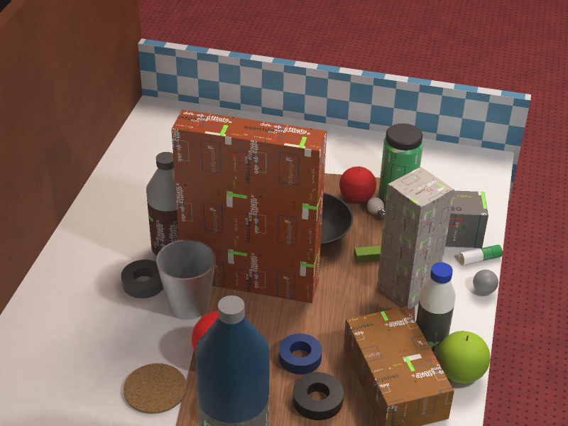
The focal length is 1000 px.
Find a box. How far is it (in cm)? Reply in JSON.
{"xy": [252, 200], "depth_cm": 146.3}
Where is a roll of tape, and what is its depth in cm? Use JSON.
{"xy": [298, 362], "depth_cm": 145.0}
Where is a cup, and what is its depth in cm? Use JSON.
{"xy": [187, 265], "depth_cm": 155.6}
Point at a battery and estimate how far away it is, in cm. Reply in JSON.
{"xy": [481, 254], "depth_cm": 164.0}
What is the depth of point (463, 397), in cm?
143.2
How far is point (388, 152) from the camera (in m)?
1.69
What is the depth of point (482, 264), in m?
1.65
